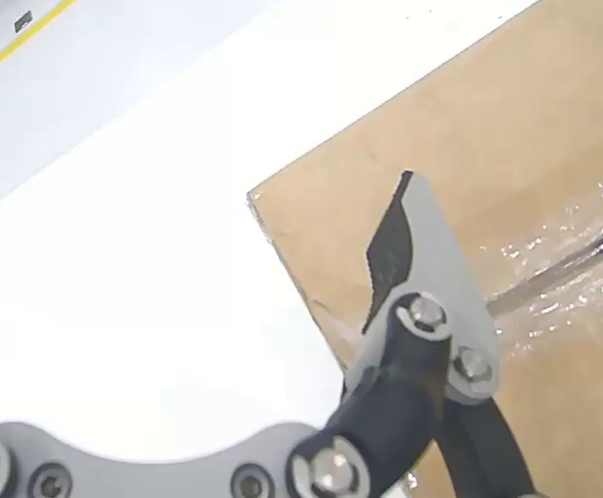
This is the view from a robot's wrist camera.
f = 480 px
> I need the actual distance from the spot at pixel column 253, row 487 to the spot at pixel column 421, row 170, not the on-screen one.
225 millimeters
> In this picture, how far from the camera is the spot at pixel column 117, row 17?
1729 millimeters
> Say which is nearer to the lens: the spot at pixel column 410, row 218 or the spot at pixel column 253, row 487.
The spot at pixel column 253, row 487
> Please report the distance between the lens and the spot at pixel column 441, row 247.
114 millimeters
